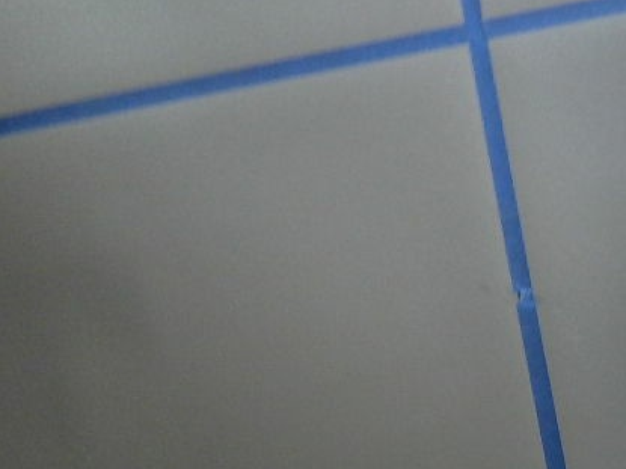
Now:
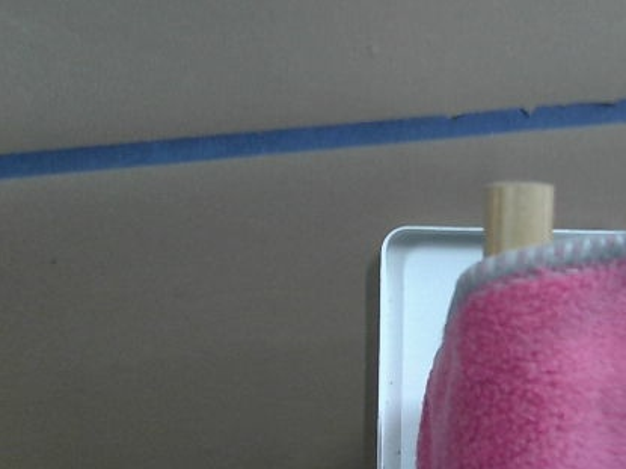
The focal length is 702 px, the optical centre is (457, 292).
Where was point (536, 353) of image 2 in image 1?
out of view
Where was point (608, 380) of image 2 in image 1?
out of view
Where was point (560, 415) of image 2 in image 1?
out of view
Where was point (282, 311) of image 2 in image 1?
out of view
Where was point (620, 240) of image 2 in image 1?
out of view
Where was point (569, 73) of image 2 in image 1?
out of view
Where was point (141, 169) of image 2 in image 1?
out of view
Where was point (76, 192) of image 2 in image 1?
out of view
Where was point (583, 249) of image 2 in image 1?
out of view
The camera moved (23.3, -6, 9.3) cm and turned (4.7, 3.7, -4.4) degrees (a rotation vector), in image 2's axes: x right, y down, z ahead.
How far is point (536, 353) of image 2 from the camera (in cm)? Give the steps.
In image 1: out of view, so can't triangulate
Depth: about 14.9 cm
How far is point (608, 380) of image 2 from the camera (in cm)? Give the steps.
In image 1: out of view, so can't triangulate
Depth: about 15.7 cm
